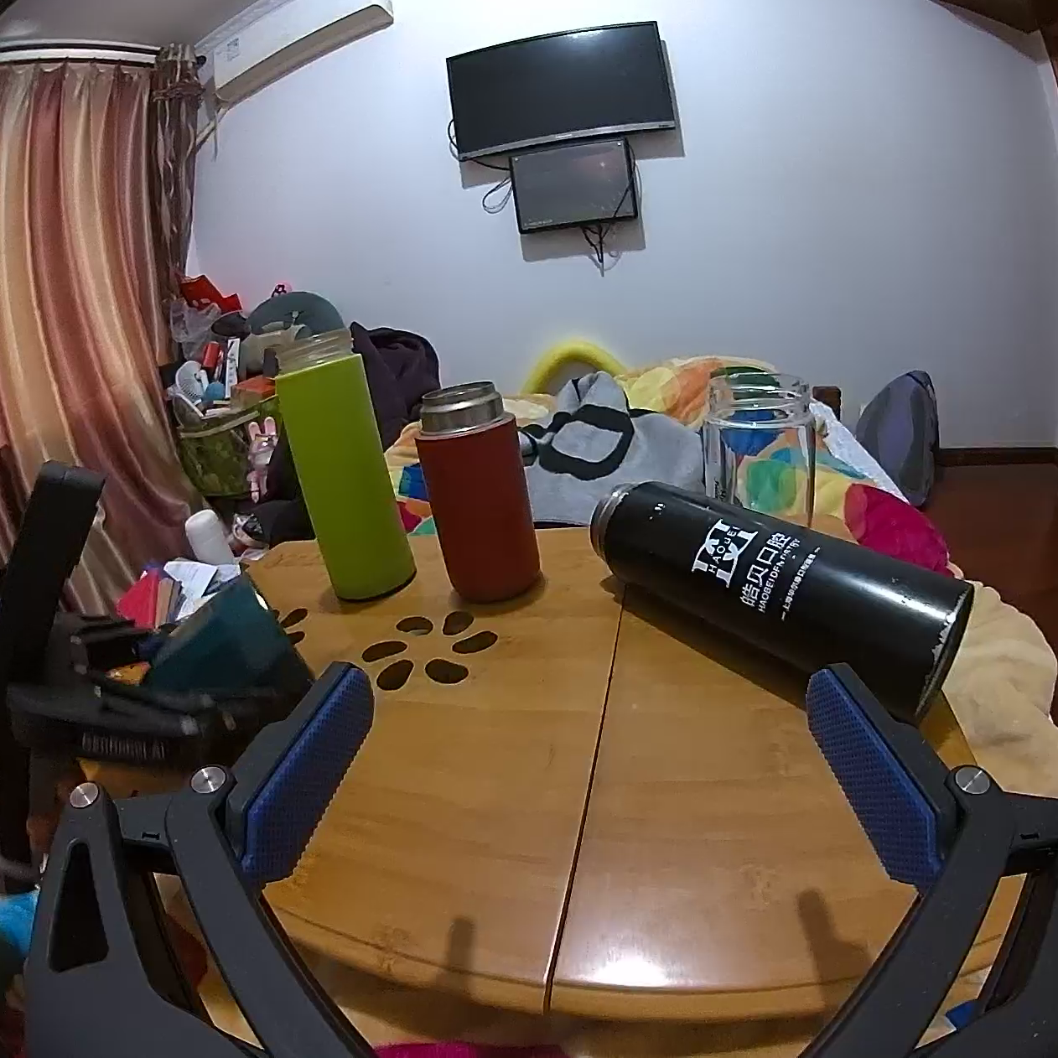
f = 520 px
Spin the picture half a turn in its own plane. Which side of the black bottle at column 782, row 589 is the green bottle at column 342, row 480 on then, right or left?
A. right
B. left
Answer:
A. right
From the camera's angle, does the black bottle at column 782, row 589 head right if it's pushed at the green bottle at column 342, row 480?
A. no
B. yes
Answer:
A. no
If a depth map placed the black bottle at column 782, row 589 at the distance where the green bottle at column 342, row 480 really is, would the mapped distance for the black bottle at column 782, row 589 be too low or too high?
A. too low
B. too high
Answer:
B. too high
